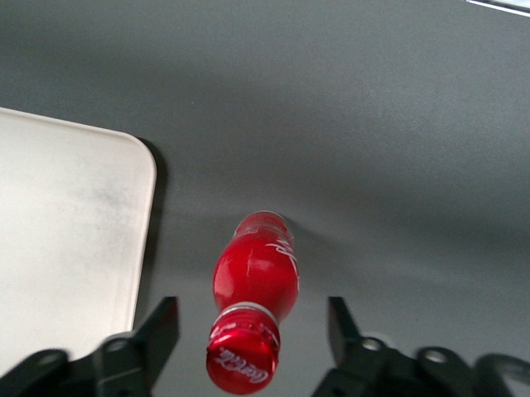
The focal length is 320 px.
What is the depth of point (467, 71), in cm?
27.9
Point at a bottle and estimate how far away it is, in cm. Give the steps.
Location: (257, 270)
Opposite edges: (214, 299), (292, 306)
Size in the image = √((292 − 214)² + (306 − 299)²) = 78 px
True size ≈ 4.1 cm
Distance = focal length × true size / size in the image = 320 × 4.1 / 78 = 16.8 cm
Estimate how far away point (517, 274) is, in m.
0.300
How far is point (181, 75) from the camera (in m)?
0.280
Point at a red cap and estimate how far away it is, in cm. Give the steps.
Location: (243, 346)
Opposite edges: (209, 342), (277, 357)
Size in the image = √((277 − 209)² + (357 − 342)²) = 70 px
True size ≈ 2.5 cm
Distance = focal length × true size / size in the image = 320 × 2.5 / 70 = 11.4 cm
